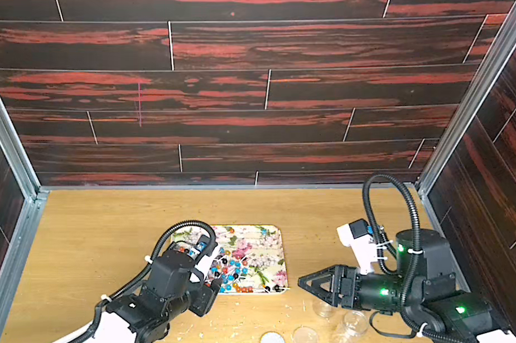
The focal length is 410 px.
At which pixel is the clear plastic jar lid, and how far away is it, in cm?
(305, 338), 92.6 cm
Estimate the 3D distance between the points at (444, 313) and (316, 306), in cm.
47.2
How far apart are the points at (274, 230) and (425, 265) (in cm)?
57.9
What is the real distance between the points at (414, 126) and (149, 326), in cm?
90.0
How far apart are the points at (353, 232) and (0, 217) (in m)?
0.900
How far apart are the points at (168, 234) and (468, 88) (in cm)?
86.3
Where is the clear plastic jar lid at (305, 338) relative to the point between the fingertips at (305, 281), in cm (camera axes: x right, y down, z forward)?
4.8, 15.7, 20.3
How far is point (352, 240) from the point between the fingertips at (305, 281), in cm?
11.3
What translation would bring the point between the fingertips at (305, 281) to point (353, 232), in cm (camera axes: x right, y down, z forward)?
6.7, -8.8, -5.4
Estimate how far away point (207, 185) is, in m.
1.234
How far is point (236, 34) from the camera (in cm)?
87.9
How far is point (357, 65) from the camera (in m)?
0.951
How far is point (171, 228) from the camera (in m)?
0.625
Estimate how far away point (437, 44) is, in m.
0.906
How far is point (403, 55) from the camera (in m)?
0.926
